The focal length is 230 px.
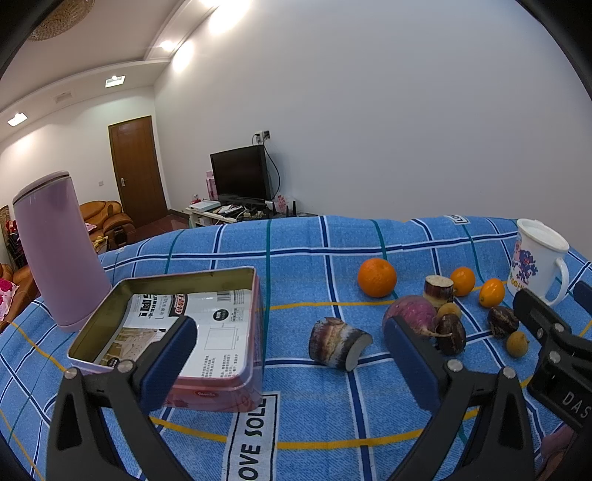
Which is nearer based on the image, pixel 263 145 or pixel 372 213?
pixel 372 213

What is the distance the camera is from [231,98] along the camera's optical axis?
5.638ft

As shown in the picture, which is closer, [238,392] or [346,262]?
[238,392]

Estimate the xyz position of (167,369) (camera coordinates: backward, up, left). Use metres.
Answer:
(-0.068, -0.044, 0.046)

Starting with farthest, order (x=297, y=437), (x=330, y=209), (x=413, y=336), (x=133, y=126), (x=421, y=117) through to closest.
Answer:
(x=133, y=126) → (x=330, y=209) → (x=421, y=117) → (x=297, y=437) → (x=413, y=336)

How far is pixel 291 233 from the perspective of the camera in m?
0.317

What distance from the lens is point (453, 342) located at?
0.482 ft

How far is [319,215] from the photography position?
1.597 m

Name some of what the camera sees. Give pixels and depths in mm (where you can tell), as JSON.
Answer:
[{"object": "purple round fruit", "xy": [409, 313], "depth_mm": 165}, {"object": "open pink tin box", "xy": [213, 336], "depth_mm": 222}, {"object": "tall lilac canister", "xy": [60, 251]}]

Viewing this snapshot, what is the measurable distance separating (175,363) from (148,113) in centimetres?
484.2

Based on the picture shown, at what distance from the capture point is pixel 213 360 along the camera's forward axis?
0.629ft

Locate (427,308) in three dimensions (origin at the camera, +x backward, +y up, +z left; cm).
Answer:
(-16.4, -4.7, -11.8)

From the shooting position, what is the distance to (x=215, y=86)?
5.867 feet

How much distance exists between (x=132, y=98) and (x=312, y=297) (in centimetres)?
487.1

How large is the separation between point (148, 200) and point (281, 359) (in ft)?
14.736

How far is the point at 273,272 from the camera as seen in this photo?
0.970 ft

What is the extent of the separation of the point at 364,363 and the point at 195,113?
2.975 meters

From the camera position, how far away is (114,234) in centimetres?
236.9
